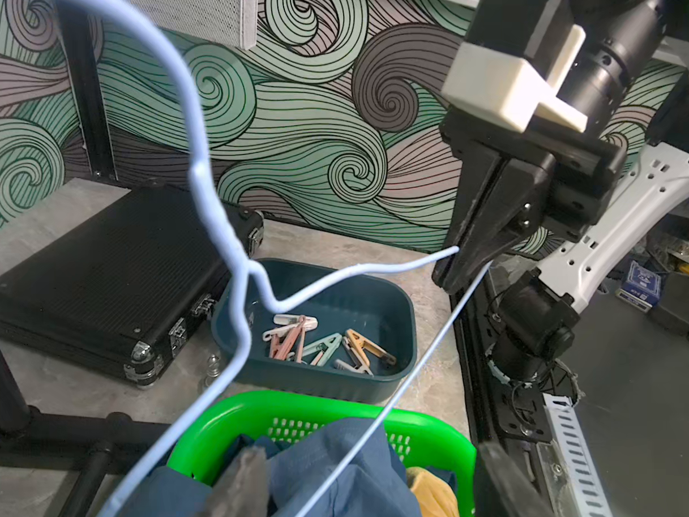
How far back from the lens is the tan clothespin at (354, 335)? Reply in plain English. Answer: Approximately 20.9 inches.
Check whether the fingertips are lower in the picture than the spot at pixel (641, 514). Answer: No.
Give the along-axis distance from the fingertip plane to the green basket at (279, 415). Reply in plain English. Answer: 7.1 inches or so.
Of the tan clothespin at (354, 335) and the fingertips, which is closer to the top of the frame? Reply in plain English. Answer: The tan clothespin at (354, 335) is closer to the top edge than the fingertips.
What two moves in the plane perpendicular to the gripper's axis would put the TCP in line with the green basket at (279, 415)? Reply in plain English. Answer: Move 3.2 inches left and 7.8 inches down.
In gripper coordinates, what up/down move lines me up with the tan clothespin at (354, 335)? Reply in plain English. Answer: You'd move 10.2 inches down.
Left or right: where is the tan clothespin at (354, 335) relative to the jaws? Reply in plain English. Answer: Going by the photo, left.
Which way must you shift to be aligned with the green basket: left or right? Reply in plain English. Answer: The answer is left.
